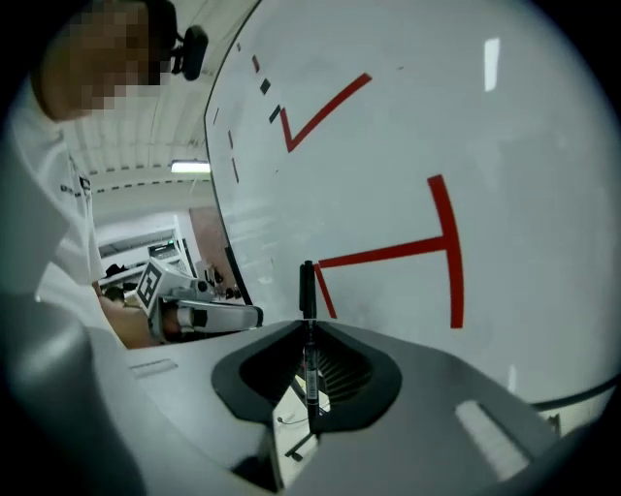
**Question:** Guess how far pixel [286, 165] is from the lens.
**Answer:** 16.9 centimetres

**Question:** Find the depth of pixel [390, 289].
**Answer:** 12.2 centimetres

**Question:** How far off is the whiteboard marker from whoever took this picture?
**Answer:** 12.4 centimetres

